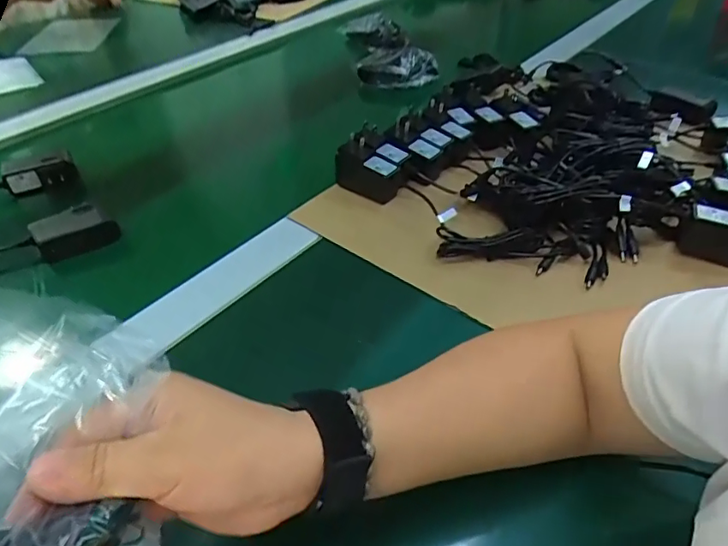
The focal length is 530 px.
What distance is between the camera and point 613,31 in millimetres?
1009

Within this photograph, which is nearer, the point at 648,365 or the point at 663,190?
the point at 648,365

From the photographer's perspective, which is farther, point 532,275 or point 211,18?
point 211,18

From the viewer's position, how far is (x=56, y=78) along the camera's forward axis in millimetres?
1251

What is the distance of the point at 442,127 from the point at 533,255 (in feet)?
0.68

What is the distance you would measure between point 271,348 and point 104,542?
0.33 metres

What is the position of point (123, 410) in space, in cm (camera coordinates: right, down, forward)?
(-9.9, 5.7, 21.8)

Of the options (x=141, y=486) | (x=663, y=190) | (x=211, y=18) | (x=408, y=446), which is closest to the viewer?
(x=141, y=486)

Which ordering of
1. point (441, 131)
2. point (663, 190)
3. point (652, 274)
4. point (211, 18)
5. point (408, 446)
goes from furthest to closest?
point (211, 18) > point (441, 131) > point (663, 190) > point (652, 274) > point (408, 446)

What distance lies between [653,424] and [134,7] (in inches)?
48.86

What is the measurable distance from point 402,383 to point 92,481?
0.16 metres

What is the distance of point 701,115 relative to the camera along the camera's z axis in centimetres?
67.3

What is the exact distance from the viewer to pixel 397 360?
1.620 feet

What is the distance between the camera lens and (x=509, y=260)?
0.49 metres

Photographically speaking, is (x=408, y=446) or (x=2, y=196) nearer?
(x=408, y=446)

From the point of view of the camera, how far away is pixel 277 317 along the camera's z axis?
0.51m

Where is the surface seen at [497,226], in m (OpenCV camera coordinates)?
(0.135, -0.047, 0.534)

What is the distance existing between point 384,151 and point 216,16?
68.9 cm

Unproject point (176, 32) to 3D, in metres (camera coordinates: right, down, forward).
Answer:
(-0.397, -0.509, 1.118)

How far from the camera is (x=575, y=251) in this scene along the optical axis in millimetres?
488

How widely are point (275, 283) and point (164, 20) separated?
2.882 ft

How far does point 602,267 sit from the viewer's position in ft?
1.55

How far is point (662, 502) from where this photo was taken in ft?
1.05
